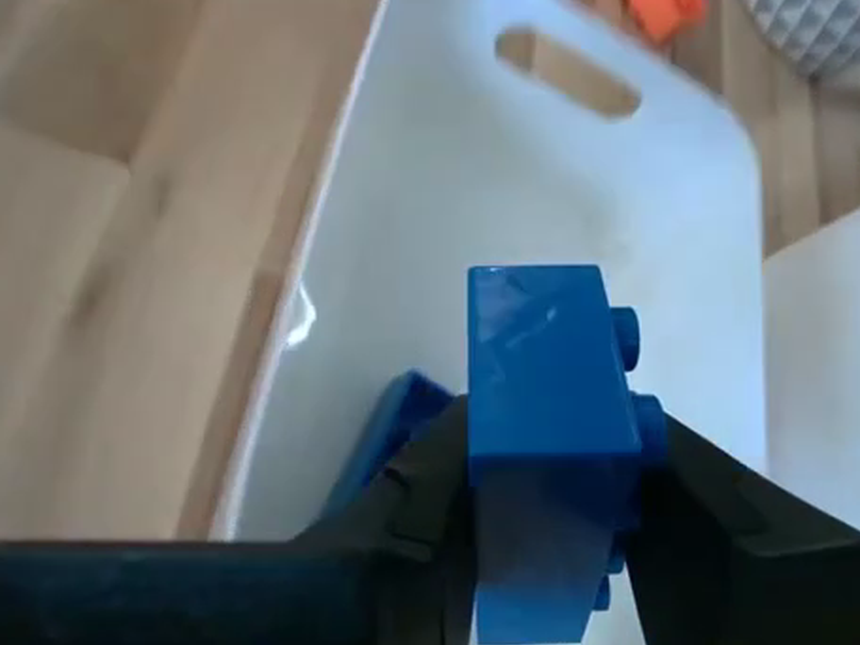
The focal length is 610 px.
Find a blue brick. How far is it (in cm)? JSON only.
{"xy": [536, 417], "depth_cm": 7.8}
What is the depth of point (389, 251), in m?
0.225
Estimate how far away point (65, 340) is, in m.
0.167
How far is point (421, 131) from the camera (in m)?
0.239
